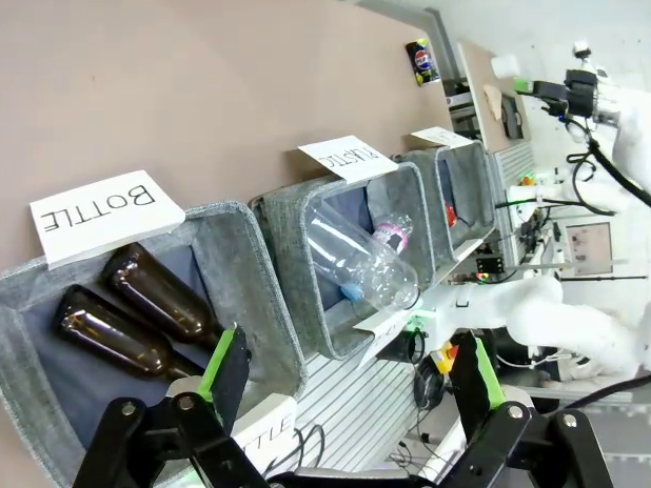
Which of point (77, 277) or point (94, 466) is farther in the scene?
point (77, 277)

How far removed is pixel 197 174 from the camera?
456 millimetres

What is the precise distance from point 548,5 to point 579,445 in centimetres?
312.2

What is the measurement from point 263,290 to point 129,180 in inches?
7.57

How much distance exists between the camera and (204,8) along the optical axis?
0.49 m

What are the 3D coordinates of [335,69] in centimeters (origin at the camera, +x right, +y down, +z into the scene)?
(1.9, -34.5, 70.0)

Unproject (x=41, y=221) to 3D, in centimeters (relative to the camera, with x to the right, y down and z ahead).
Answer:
(-25.9, -2.4, 28.0)

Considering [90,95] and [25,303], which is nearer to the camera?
[25,303]

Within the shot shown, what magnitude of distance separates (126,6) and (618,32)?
2972 mm

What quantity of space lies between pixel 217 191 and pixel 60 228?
0.727 feet

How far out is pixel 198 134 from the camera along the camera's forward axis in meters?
0.46

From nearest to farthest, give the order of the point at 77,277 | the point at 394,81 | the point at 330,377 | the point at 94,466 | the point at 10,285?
the point at 94,466 → the point at 10,285 → the point at 77,277 → the point at 330,377 → the point at 394,81

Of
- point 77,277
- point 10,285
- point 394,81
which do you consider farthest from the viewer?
point 394,81

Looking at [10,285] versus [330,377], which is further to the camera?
[330,377]

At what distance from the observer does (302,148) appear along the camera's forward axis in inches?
22.03

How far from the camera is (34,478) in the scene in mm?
248

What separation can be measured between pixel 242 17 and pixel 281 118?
0.19 m

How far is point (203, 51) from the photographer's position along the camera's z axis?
1.577ft

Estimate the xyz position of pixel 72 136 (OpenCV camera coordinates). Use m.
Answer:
(-0.275, -0.121, 0.340)

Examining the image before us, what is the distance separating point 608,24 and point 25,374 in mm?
3250

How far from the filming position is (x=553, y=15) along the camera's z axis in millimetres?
2071

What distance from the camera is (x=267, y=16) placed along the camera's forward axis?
0.59 m

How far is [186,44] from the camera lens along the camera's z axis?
18.15 inches
